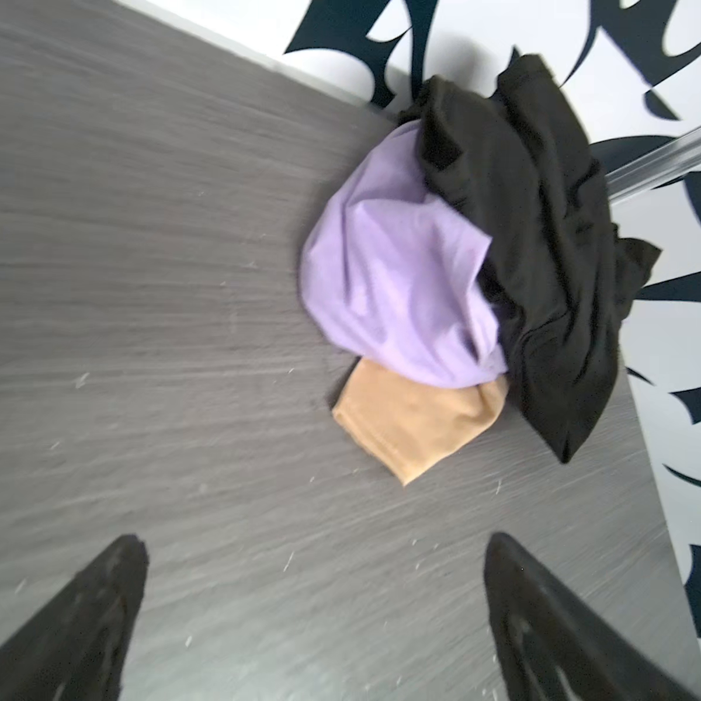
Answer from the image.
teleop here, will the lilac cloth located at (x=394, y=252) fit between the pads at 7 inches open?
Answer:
yes
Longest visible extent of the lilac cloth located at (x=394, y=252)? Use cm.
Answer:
My estimate is 16 centimetres.
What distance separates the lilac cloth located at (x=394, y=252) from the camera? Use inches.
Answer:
Around 10 inches.
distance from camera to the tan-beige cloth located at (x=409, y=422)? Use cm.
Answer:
That's 27 centimetres.
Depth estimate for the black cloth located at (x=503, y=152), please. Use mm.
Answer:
It's roughly 274 millimetres from the lens.
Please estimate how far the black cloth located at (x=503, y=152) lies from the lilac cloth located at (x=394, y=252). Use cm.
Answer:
11 centimetres
